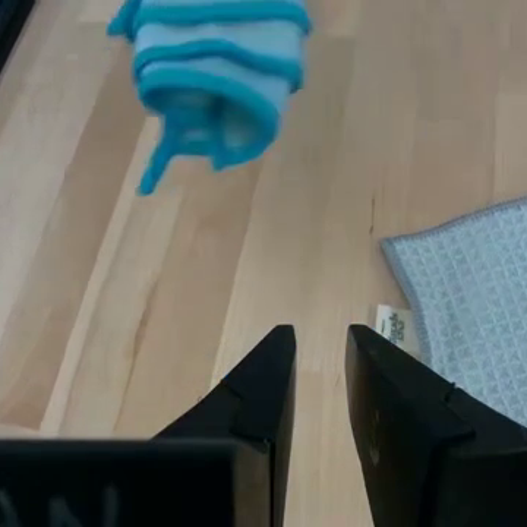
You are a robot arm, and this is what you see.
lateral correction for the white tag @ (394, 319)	50 mm right
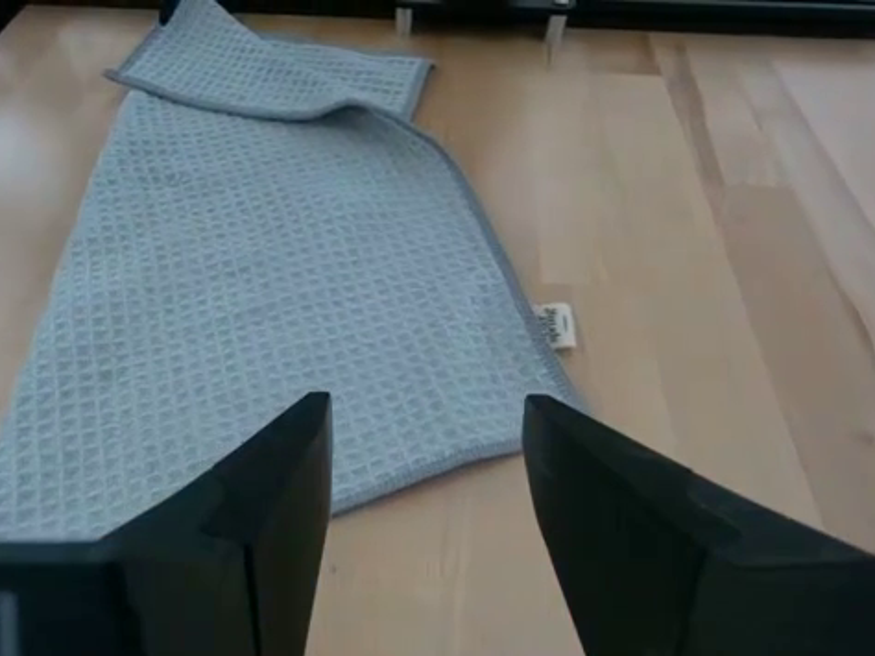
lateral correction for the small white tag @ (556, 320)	80 mm right
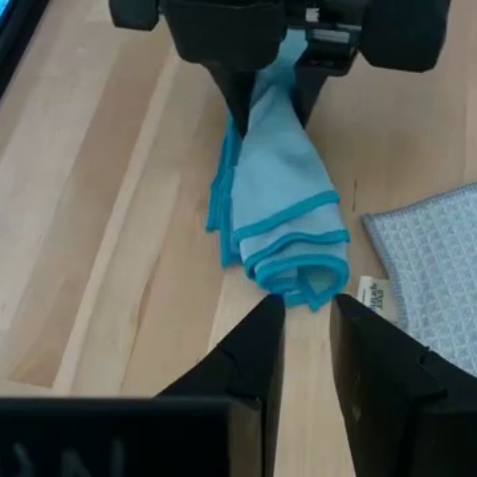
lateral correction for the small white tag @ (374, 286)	49 mm right
